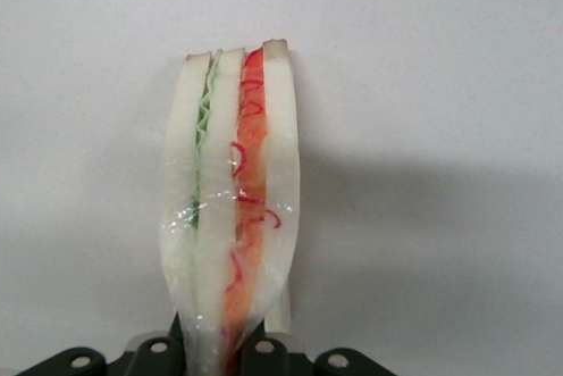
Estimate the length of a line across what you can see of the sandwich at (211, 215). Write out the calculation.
Physical span ≈ 4.4 cm
Edge pixels: (161, 215), (299, 215)
Span in the image = 299 − 161 = 138 px
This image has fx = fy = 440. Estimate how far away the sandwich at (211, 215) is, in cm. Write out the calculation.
Distance = focal length × physical span / span in the image = 440 × 4.4 / 138 = 14.0 cm
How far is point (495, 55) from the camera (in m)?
0.20
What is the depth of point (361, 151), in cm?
21.6
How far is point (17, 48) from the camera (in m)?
0.21
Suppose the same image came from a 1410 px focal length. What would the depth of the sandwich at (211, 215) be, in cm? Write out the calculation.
Distance = focal length × physical span / span in the image = 1410 × 4.4 / 138 = 45.0 cm
